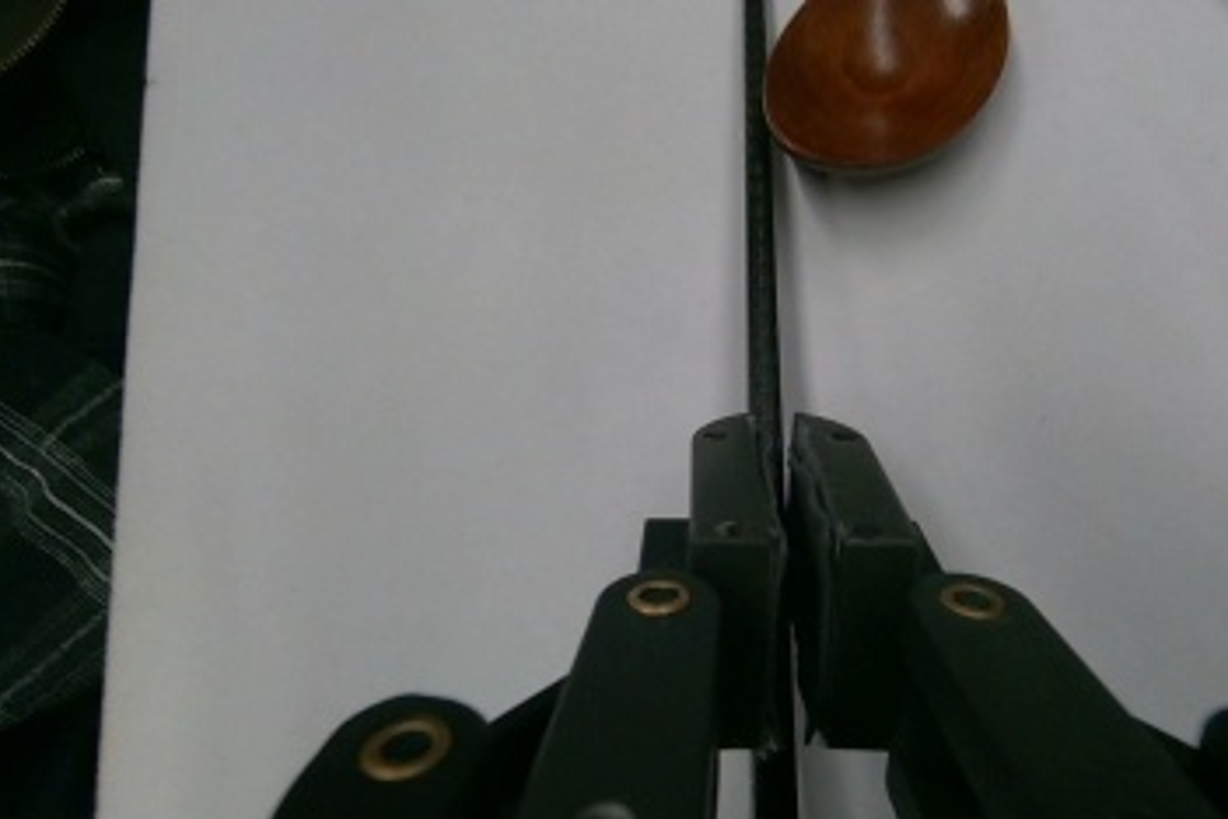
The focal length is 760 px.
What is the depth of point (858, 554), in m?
0.07
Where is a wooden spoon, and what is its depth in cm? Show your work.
Location: (883, 64)
Opposite edges: (767, 85), (995, 85)
Span in pixels = 995 - 767 = 228 px
Physical span: about 4.2 cm
Distance from the camera = focal length * physical span / span in pixels = 760 * 4.2 / 228 = 14.0 cm
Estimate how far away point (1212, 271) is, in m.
0.13
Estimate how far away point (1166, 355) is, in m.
0.13
